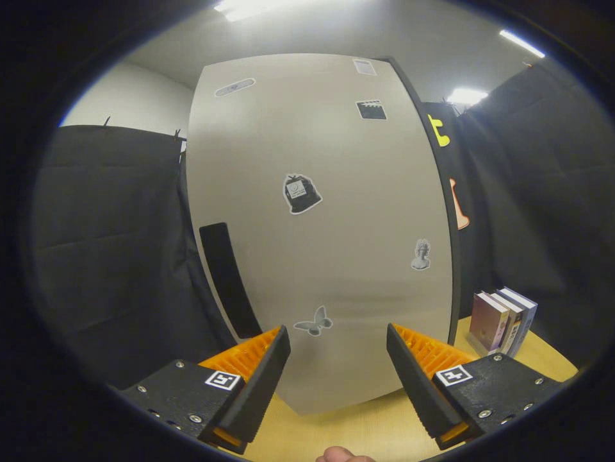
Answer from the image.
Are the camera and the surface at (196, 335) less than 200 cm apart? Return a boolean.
True
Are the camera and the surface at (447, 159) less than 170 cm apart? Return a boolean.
True
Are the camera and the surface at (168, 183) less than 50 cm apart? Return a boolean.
False
